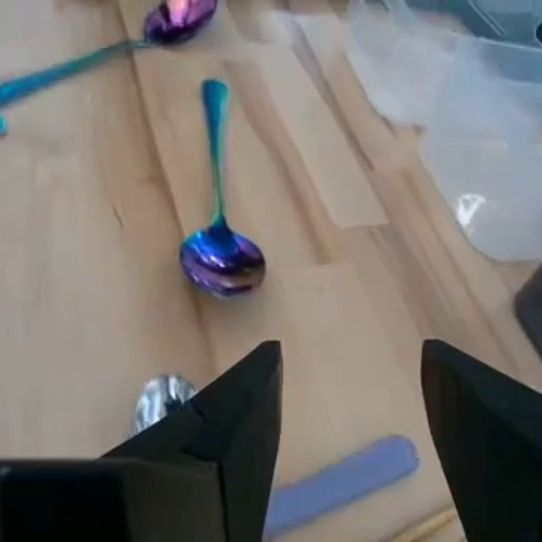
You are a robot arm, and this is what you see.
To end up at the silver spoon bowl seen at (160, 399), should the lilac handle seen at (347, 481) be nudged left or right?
Left
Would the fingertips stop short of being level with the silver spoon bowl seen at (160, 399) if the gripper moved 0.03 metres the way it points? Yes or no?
Yes
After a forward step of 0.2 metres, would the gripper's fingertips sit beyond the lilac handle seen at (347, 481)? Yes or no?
Yes
